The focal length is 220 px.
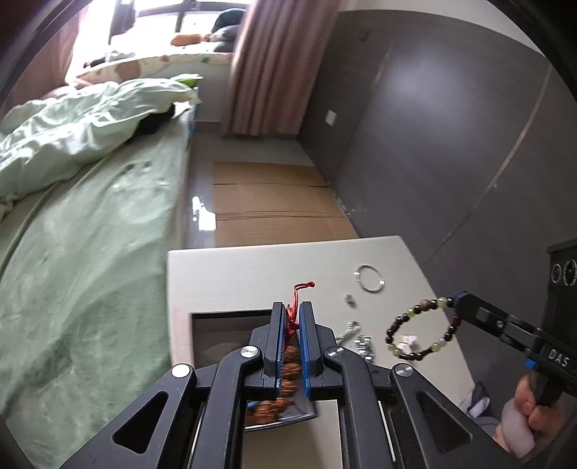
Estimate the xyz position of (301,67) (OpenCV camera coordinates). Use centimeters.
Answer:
(7.5, -124.8, 112.8)

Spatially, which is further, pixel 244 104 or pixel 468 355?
pixel 244 104

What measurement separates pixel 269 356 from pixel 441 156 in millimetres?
845

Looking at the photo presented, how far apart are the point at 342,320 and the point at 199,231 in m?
0.766

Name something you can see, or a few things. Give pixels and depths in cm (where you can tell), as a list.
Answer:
- open box (223,332): 21.0 cm
- small ring (349,300)
- silver chain (364,347)
- red cord (292,325)
- silver bangle (369,279)
- dark-and-green bead bracelet (420,330)

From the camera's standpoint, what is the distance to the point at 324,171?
1.357m

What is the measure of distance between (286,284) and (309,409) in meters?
0.171

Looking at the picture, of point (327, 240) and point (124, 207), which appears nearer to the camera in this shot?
point (124, 207)

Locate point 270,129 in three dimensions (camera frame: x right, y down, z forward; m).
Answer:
(-0.151, -0.932, 1.526)

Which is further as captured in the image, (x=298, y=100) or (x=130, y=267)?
(x=298, y=100)

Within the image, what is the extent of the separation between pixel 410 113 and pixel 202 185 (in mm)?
1051

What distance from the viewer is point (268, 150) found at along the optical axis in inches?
57.38

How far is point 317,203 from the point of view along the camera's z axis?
3.930 feet

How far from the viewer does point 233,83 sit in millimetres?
1103

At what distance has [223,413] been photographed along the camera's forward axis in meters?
0.048

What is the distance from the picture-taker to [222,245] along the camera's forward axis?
2.854ft

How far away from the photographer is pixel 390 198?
881 mm

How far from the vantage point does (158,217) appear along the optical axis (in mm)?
332
